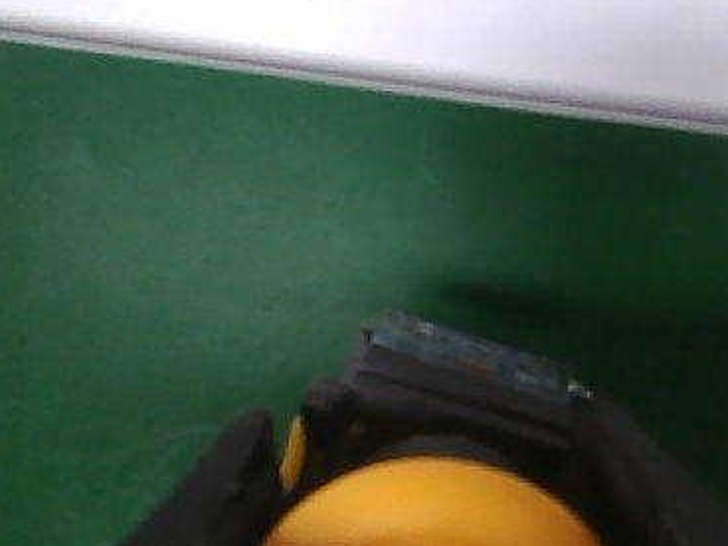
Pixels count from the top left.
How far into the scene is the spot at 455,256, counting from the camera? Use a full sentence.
Looking through the camera, the spot at 455,256 is about 7.1 in away.
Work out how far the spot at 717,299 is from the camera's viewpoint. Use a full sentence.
In camera coordinates, the spot at 717,299 has a depth of 6.8 in.
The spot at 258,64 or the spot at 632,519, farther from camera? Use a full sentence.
For the spot at 258,64 versus the spot at 632,519, the deeper object is the spot at 258,64.
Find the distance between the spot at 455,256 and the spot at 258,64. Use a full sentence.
The actual distance between the spot at 455,256 and the spot at 258,64 is close to 4.0 in.
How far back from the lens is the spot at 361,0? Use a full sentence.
The range from the camera to the spot at 361,0 is 9.7 in.
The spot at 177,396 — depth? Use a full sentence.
The picture puts the spot at 177,396 at a depth of 7.8 in.
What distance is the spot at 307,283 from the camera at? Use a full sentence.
Along the camera's viewing axis, the spot at 307,283 is 7.4 in out.
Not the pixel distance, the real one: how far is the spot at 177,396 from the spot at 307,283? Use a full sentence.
The direct distance between the spot at 177,396 and the spot at 307,283 works out to 1.4 in.
